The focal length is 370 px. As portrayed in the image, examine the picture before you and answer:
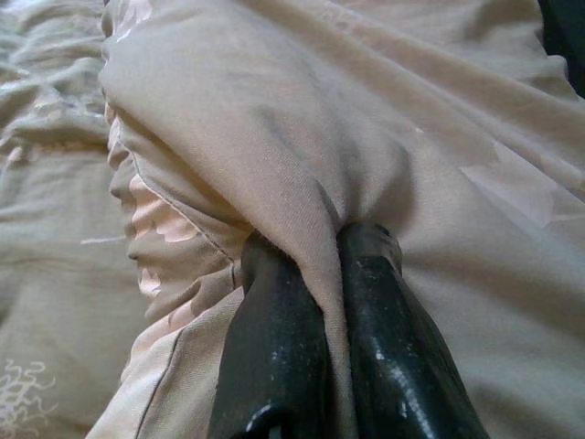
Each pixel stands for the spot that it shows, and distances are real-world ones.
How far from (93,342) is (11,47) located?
0.333 metres

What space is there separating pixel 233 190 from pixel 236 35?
0.086 meters

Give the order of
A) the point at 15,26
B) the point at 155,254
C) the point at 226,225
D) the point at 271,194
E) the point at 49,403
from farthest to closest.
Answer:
the point at 15,26, the point at 49,403, the point at 155,254, the point at 226,225, the point at 271,194

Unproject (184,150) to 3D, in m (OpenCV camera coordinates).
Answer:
(-0.031, -0.019, 0.102)

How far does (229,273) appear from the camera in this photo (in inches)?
4.31

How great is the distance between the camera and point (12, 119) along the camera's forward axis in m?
0.353

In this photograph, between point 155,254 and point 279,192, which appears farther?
point 155,254

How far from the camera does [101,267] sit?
0.311 metres

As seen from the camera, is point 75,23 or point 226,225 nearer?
point 226,225

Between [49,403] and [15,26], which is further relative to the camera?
[15,26]

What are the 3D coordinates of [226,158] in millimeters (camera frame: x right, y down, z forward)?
(-16, -14, 86)

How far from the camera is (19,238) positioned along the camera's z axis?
0.314 meters

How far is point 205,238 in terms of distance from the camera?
0.377ft

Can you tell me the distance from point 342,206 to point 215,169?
0.104ft

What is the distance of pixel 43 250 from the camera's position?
31.2cm

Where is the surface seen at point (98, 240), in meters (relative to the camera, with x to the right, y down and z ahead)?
(-0.172, 0.018, 0.319)

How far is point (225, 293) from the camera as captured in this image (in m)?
0.110

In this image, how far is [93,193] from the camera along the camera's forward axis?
337 mm

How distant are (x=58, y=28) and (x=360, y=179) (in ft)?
1.520

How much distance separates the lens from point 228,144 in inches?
3.51

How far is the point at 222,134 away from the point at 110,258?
0.882 feet

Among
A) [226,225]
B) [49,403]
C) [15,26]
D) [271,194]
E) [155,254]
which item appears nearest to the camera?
[271,194]
